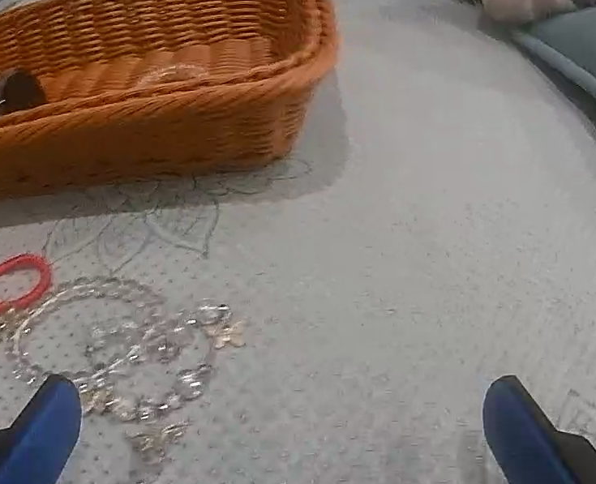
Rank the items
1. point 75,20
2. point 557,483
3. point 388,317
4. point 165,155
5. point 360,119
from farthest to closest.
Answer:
point 75,20
point 360,119
point 165,155
point 388,317
point 557,483

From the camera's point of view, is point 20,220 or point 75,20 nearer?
point 20,220

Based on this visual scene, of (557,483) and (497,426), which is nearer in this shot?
(557,483)

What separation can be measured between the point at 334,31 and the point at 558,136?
0.504 feet

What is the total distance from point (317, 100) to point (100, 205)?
135 millimetres

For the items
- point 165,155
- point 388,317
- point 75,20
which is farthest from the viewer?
point 75,20

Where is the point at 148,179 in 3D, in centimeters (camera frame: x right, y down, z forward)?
(-7.4, -3.1, 24.0)

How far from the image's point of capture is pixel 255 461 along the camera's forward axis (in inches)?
5.66

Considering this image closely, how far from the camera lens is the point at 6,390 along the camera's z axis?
0.164 m

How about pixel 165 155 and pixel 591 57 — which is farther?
pixel 591 57

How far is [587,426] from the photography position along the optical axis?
0.479ft

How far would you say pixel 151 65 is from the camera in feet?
1.015

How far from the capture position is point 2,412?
157 millimetres

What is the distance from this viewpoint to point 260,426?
0.152m

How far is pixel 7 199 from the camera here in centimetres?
24.5

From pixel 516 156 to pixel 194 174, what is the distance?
16.7 cm

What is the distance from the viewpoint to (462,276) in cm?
19.1

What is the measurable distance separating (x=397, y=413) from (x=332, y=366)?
0.028m

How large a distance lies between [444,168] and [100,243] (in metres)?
0.167

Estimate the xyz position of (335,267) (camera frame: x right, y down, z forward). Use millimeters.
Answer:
(15, 10, 196)

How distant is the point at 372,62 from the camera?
31.9 cm

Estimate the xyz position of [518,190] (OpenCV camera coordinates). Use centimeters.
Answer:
(10.8, -2.6, 22.8)

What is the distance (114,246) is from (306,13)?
0.138 metres
